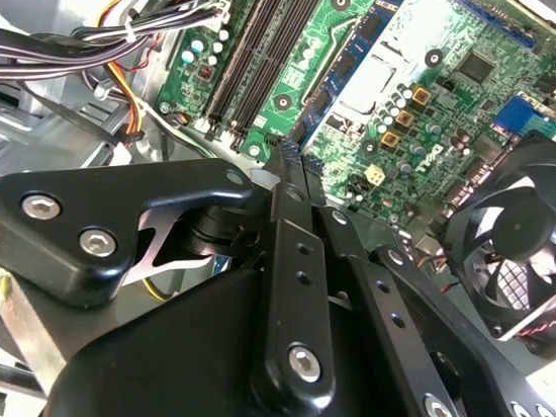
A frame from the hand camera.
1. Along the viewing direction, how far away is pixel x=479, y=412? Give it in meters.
0.082 metres
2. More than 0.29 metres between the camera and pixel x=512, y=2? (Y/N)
N
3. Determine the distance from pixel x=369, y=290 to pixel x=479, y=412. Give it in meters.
0.031 metres
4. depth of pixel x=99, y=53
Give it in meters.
0.200 metres
